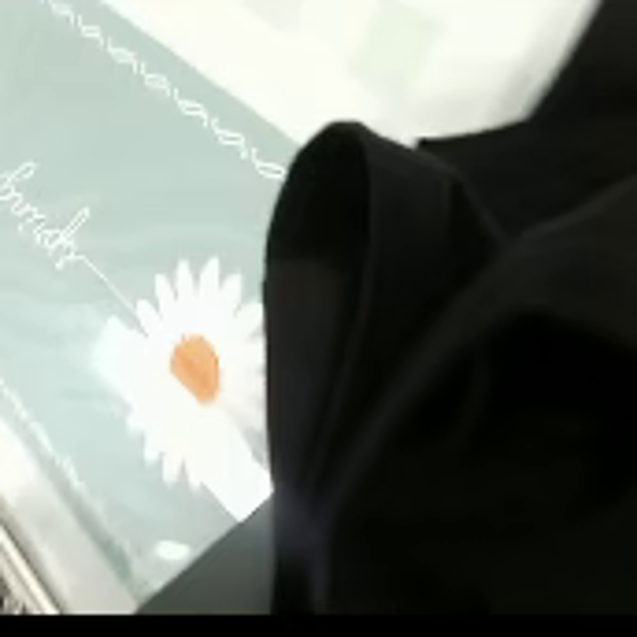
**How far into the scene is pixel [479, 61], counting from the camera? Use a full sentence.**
Along the camera's viewing axis, pixel [479, 61] is 36.5 cm out.

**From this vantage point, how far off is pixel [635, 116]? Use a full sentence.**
Pixel [635, 116] sits 32.0 cm from the camera.

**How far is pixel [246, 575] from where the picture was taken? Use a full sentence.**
The camera is separated from pixel [246, 575] by 14.2 cm.

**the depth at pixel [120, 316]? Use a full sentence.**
Measured from the camera, pixel [120, 316] is 48.2 cm away.

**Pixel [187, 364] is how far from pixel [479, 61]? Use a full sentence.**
The distance from pixel [479, 61] to pixel [187, 364] is 20.9 cm.

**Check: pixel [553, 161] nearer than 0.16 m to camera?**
No

